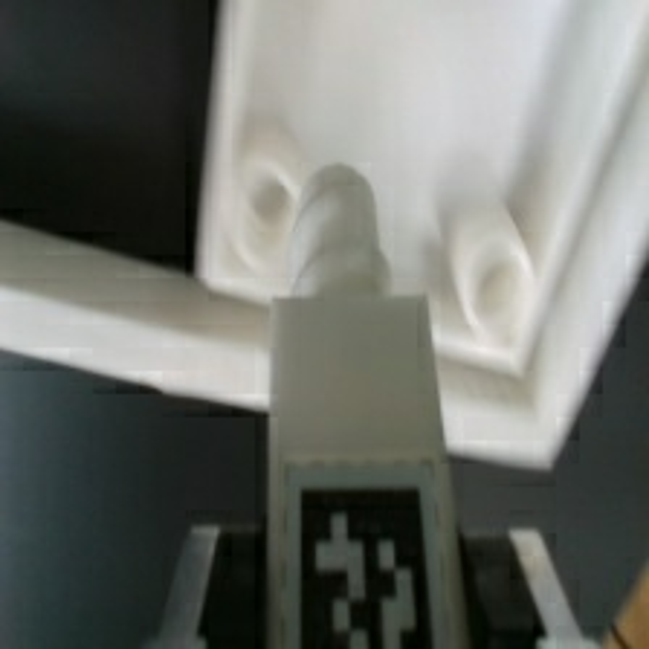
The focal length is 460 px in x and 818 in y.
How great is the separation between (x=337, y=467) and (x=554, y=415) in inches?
8.71

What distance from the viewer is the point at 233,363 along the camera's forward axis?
9.04 inches

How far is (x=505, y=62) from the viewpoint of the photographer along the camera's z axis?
21.6 centimetres

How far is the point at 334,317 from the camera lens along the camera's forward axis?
0.280ft

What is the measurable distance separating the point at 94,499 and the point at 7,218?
11.3 centimetres

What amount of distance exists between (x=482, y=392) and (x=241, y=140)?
0.491ft

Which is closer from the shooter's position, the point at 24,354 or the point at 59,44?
the point at 59,44

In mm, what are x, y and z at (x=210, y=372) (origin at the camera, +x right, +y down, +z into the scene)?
(-60, 15, 229)

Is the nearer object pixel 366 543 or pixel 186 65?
pixel 366 543

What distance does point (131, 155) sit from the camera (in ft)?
0.72

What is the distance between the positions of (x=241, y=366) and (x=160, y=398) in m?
0.07

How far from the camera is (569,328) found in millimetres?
240

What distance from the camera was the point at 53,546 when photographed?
300 mm

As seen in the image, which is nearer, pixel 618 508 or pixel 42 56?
pixel 42 56

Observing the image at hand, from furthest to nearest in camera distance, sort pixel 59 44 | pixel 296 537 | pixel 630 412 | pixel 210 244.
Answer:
pixel 630 412, pixel 210 244, pixel 59 44, pixel 296 537

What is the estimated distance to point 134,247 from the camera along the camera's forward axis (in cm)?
23.5

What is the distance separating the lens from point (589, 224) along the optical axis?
0.23m

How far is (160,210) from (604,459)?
0.971 ft

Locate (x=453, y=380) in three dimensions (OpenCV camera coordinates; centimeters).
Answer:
(6.8, 1.9, 25.1)

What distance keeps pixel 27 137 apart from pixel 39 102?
0.040ft

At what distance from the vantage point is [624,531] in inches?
13.38

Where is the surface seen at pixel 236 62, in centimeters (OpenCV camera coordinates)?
(-4.2, -6.6, 20.8)

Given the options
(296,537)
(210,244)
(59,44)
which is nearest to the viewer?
(296,537)
